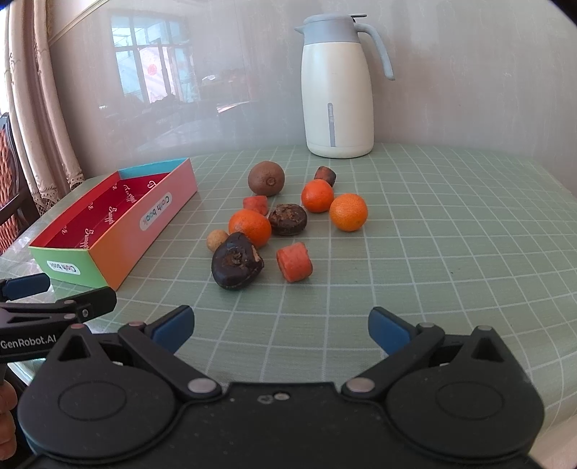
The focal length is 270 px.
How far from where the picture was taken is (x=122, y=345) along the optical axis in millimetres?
72

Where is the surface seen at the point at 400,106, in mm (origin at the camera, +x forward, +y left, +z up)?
(464, -243, 286)

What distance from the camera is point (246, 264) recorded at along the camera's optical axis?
21.8 centimetres

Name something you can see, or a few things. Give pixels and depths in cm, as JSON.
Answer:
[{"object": "kiwi", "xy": [265, 178], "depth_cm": 32.9}, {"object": "small tan ball", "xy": [217, 239], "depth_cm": 25.4}, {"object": "orange", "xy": [250, 227], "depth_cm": 24.2}, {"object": "dark fruit", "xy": [236, 267], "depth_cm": 21.8}]

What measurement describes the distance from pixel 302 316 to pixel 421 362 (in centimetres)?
13.2

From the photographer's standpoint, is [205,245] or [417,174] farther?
[417,174]

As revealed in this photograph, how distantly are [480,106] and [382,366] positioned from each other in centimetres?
63.2

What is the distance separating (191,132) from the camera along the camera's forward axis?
1.895ft

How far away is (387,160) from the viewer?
419 millimetres

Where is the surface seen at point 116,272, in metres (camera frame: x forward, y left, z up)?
(0.239, 0.172, -0.028)

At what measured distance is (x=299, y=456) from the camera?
1.44 inches

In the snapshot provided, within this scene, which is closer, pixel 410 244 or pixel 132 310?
pixel 132 310

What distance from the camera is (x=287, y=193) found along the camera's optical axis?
0.36 metres

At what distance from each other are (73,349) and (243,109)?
0.57 meters

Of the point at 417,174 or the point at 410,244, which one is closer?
the point at 410,244

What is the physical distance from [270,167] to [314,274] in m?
0.17

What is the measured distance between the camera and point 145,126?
0.58 metres

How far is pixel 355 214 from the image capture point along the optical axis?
0.25m
